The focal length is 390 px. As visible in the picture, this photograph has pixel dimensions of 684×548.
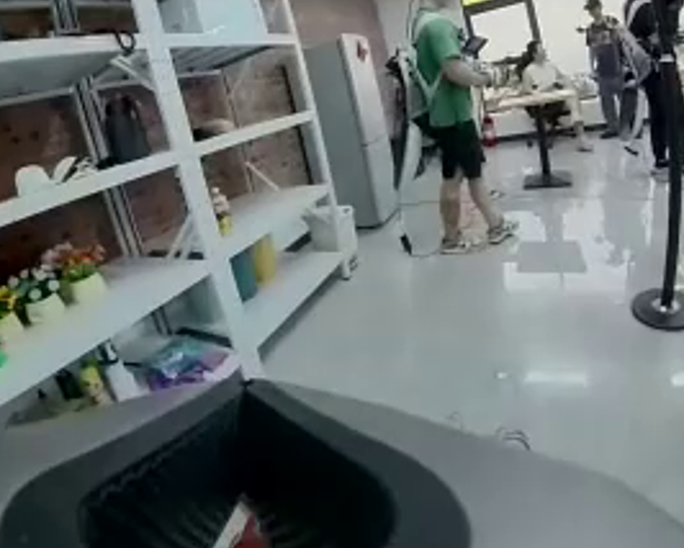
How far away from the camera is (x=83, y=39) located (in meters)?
0.815

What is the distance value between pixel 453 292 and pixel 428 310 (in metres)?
0.198

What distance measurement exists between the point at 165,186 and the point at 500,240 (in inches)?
78.09

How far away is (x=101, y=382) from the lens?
46.12 inches

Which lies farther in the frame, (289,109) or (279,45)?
(289,109)

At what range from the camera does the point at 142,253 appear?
1.646 m

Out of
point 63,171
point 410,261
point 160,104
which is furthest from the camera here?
point 410,261

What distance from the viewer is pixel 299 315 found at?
2.055m

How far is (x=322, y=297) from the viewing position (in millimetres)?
2211

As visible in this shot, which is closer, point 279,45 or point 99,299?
point 99,299

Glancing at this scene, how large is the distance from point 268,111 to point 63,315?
210.9cm

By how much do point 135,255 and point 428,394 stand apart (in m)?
1.367

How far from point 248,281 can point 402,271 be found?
923 mm

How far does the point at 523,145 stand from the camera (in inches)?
182.05

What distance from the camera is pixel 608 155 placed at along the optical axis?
349.6 cm

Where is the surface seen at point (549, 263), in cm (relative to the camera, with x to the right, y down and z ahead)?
(109.7, -3.2, 203.9)

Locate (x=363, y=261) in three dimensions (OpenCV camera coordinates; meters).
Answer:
(0.143, -0.081, 2.558)

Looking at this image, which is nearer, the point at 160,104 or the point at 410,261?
the point at 160,104

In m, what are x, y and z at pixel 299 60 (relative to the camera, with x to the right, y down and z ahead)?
(-0.187, -1.103, 1.825)

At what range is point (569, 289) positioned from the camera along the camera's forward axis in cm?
178.3

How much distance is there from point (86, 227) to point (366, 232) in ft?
6.618

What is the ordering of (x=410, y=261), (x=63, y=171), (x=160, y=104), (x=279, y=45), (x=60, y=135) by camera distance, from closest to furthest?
(x=63, y=171), (x=160, y=104), (x=60, y=135), (x=279, y=45), (x=410, y=261)

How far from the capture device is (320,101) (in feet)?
8.849
